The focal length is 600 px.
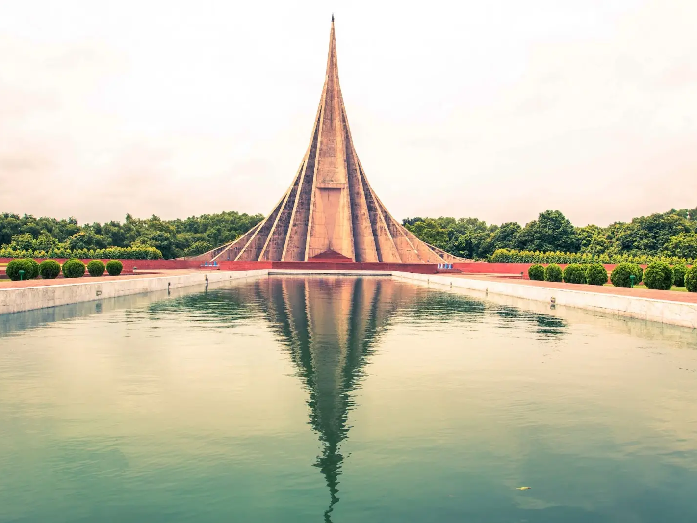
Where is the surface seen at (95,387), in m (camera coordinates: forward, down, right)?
(5.96, 1.24, -2.50)

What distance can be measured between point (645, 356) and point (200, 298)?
13.0 metres

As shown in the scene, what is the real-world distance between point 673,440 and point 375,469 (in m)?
2.34

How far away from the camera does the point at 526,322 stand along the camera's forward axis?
40.0 ft

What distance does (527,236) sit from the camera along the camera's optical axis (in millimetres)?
61534

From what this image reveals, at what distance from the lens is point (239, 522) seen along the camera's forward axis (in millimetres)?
3082

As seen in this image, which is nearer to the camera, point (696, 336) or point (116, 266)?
point (696, 336)

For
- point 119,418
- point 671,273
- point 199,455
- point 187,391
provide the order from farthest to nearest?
1. point 671,273
2. point 187,391
3. point 119,418
4. point 199,455

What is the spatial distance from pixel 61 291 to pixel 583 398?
13.2 metres

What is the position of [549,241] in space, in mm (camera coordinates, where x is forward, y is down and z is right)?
(60390, -1983, 20020)

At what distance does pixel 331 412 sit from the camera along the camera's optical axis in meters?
5.14

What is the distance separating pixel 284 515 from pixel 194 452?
117 centimetres

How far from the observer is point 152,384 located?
242 inches

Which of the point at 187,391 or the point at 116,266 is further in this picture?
the point at 116,266

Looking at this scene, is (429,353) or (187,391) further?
(429,353)

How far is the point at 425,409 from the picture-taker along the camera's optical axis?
5.25 meters

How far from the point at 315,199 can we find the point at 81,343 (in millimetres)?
46929

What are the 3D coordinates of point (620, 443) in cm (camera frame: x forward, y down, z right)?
(438, 132, 197)

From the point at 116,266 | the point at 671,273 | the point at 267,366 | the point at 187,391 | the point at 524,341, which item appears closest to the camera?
the point at 187,391

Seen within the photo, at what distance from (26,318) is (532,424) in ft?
35.4

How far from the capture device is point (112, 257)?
4532 cm

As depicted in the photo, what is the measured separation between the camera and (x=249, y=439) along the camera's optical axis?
14.4 ft

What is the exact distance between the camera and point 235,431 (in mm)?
4561
